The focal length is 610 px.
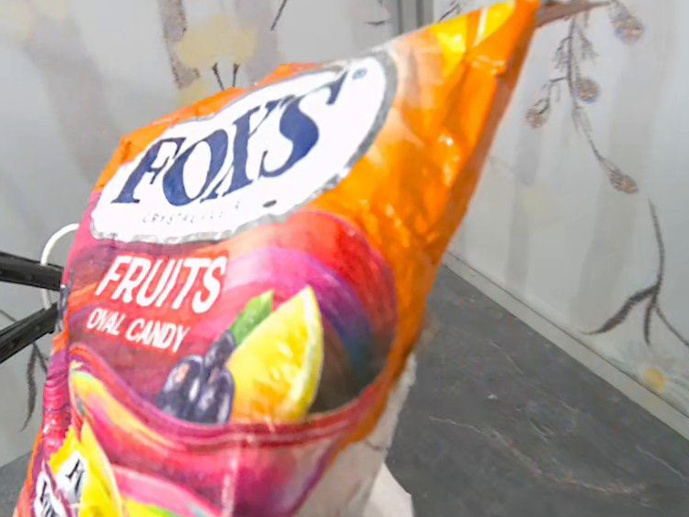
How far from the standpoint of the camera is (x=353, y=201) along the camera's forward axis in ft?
0.331

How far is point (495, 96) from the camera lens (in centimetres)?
11.0

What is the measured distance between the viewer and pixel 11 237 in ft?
1.877

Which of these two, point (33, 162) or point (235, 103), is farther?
point (33, 162)

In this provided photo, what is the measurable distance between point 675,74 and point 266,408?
0.544 meters

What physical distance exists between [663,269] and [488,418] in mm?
194

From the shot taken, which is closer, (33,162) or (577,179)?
(33,162)

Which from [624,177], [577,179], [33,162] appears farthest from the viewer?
[577,179]

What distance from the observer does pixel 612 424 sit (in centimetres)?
62.7

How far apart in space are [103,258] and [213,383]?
47mm

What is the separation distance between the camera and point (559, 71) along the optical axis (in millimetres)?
624

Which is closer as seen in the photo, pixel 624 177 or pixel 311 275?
pixel 311 275

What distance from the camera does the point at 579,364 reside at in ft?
2.249

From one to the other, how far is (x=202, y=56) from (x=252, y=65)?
0.058 metres

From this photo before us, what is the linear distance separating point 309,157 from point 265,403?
4.2cm

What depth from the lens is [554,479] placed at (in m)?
0.588

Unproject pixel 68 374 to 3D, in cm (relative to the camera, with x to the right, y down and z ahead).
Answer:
(-5.4, 2.2, 11.4)

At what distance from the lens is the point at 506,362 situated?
2.276 feet

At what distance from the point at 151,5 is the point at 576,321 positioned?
1.752 ft

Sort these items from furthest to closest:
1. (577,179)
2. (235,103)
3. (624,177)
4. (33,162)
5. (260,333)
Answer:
(577,179) > (624,177) > (33,162) > (235,103) > (260,333)

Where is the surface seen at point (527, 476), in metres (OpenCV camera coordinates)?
(0.153, 0.180, 0.591)

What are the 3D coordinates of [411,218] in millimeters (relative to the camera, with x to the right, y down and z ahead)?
(9, -6, 101)

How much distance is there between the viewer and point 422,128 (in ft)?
0.350
